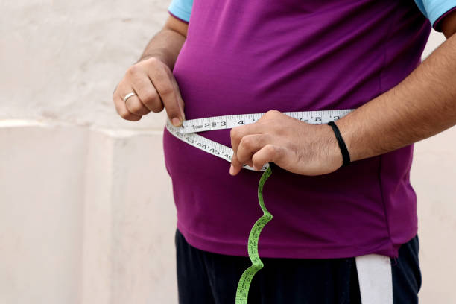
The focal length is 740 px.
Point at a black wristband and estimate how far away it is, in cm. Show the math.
Pixel: (340, 144)
Opposite edges: (332, 121), (348, 165)
Apparent size = √((348 - 332)² + (165 - 121)²) = 47 px
Physical size ≈ 6.3 cm
Depth = focal length × physical size / apparent size = 740 × 6.3 / 47 = 99.2 cm
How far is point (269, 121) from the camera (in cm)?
100.4
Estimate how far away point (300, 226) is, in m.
1.074
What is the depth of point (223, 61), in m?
1.108
